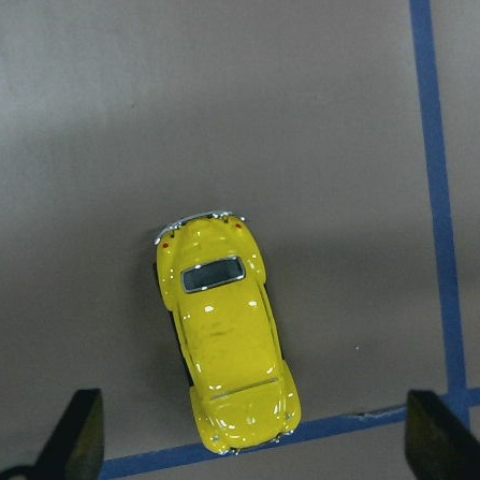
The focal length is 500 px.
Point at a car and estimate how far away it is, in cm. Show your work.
Pixel: (226, 330)
Edge pixels: (196, 217), (256, 445)
Size in the image = sqrt((256 - 196)**2 + (445 - 217)**2) = 236 px
Actual size ~ 10.0 cm
Depth = focal length * actual size / size in the image = 500 * 10.0 / 236 = 21.2 cm
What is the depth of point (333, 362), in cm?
23.7
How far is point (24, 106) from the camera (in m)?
0.212
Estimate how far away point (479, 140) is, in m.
0.229
